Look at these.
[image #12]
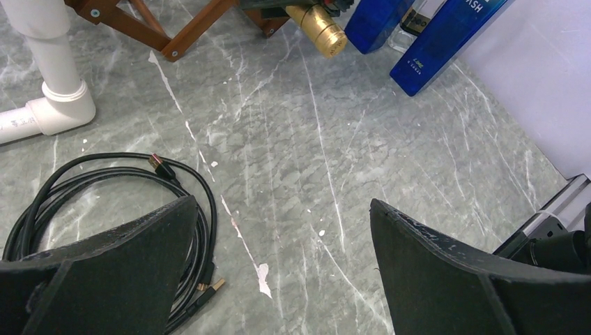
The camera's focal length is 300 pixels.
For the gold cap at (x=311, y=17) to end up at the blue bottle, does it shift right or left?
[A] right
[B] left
A
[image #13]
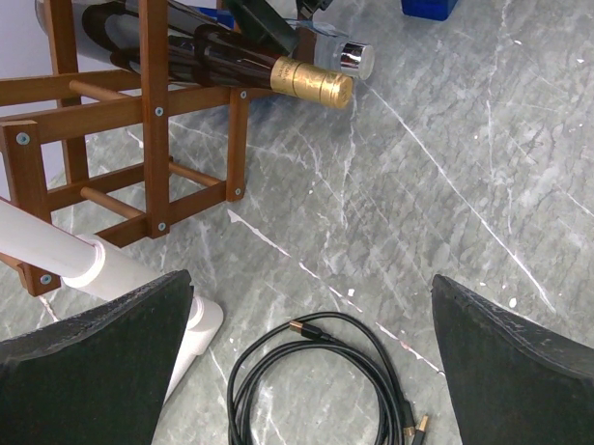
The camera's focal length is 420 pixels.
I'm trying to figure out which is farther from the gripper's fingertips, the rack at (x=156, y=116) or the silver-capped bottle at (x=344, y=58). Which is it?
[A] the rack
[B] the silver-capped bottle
B
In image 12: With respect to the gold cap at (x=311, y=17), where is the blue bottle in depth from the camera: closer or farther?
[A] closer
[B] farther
B
